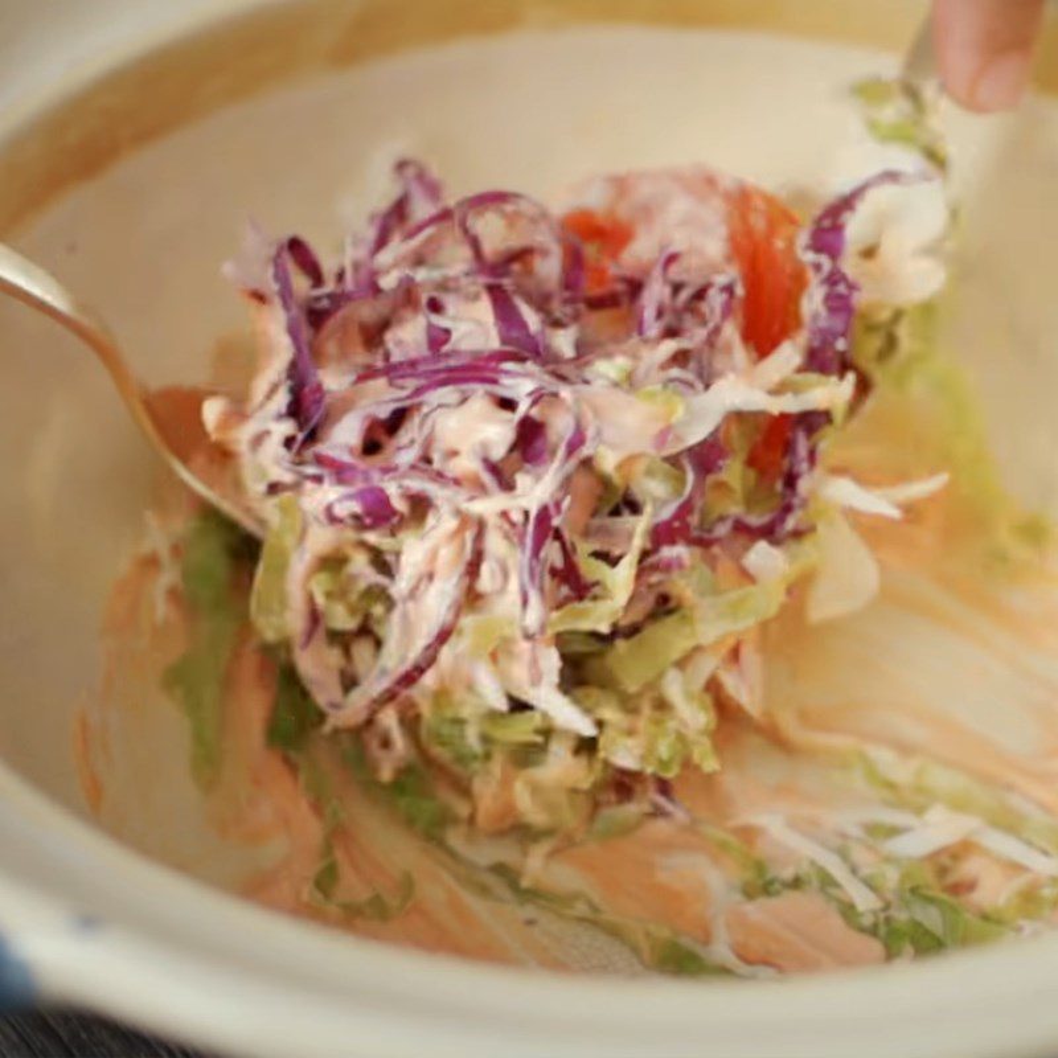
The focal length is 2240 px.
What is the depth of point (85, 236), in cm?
32.0
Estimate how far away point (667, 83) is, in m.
0.358
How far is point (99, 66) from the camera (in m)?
0.323
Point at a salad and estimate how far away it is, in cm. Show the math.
Location: (562, 468)
Edge pixels: (303, 675), (933, 177)
Apparent size = sqrt((933 - 303)^2 + (675 - 177)^2) = 803 px
True size: about 11.2 cm
Depth = focal length * true size / apparent size = 2240 * 11.2 / 803 = 31.2 cm
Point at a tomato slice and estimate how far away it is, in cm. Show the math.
Location: (766, 266)
Edge pixels: (757, 188), (774, 349)
Apparent size = sqrt((774 - 757)^2 + (349 - 188)^2) = 162 px
True size: about 2.5 cm
Depth = focal length * true size / apparent size = 2240 * 2.5 / 162 = 34.6 cm
